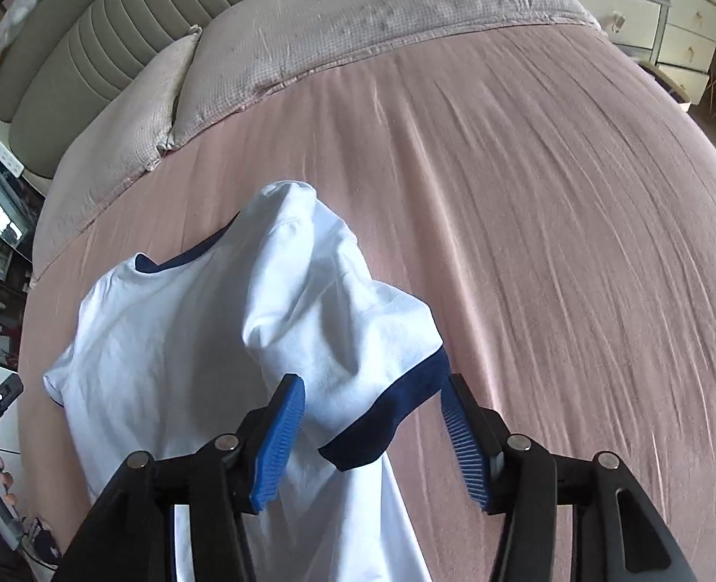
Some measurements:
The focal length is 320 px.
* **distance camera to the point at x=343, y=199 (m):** 0.245
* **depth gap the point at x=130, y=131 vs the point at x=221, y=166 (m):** 0.057
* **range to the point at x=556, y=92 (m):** 0.213
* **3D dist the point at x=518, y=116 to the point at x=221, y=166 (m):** 0.316
